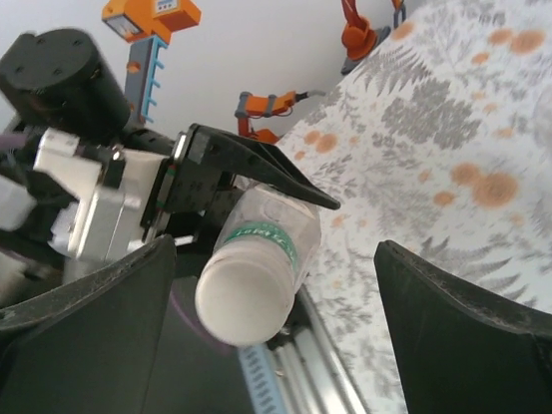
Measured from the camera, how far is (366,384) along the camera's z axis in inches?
16.76

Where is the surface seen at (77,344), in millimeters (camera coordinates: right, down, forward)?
(-40, 27, 79)

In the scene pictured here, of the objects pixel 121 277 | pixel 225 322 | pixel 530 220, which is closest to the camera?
pixel 121 277

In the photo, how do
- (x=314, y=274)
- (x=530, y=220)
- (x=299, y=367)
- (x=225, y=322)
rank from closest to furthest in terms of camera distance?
(x=225, y=322), (x=530, y=220), (x=299, y=367), (x=314, y=274)

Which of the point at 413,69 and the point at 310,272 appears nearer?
the point at 310,272

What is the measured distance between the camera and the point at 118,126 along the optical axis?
0.878ft

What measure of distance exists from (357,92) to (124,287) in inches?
24.80

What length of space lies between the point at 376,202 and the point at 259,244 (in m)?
0.387

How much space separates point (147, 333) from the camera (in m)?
0.120

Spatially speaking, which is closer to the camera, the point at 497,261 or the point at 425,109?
the point at 497,261

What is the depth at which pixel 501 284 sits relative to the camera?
387 mm

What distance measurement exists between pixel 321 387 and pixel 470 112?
39.1cm

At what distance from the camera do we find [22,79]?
228 mm

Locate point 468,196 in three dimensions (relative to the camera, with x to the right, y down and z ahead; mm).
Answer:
(224, -13, 452)

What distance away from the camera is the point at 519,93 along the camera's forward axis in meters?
0.472

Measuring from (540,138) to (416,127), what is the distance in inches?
6.18

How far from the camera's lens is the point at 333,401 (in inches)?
17.32

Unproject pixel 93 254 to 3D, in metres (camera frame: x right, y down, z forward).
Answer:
(-0.099, 0.026, 0.214)

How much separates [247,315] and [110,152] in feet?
0.384

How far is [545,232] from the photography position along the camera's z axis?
384 millimetres

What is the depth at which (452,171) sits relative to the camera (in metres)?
0.481

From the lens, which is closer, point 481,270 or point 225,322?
point 225,322

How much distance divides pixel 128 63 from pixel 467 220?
22.05 inches
